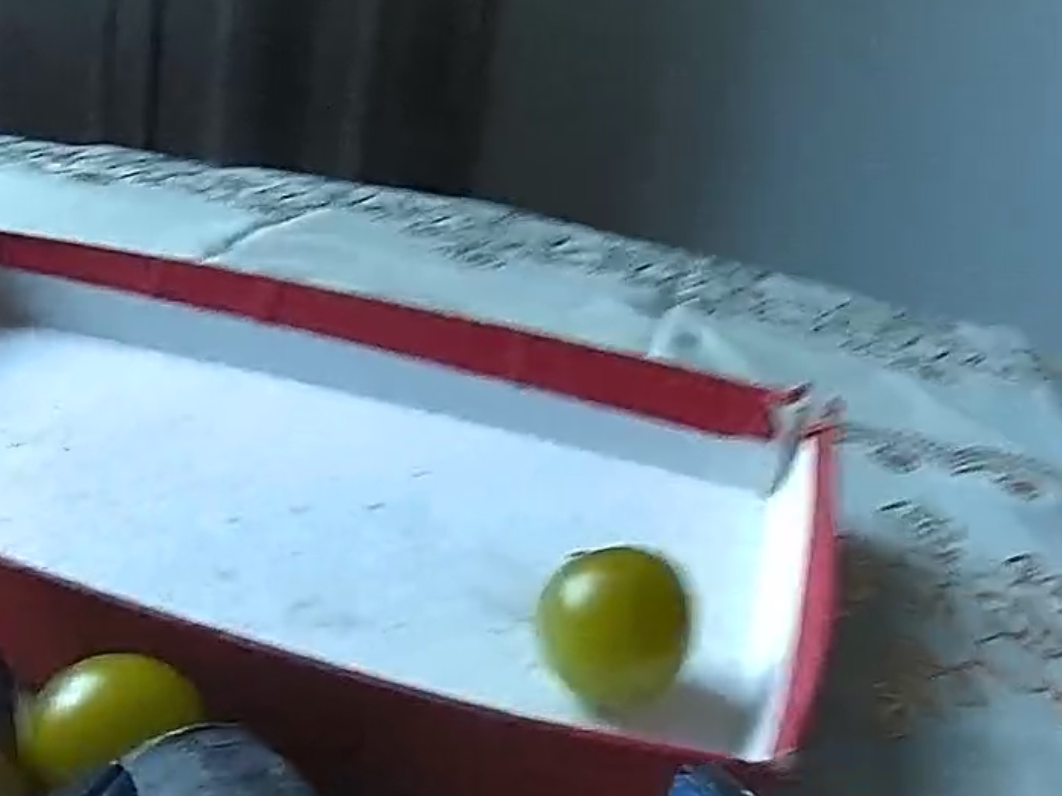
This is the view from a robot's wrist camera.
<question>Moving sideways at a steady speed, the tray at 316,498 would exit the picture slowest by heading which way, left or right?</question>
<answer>right</answer>
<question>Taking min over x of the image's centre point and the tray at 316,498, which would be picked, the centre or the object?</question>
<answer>the object</answer>
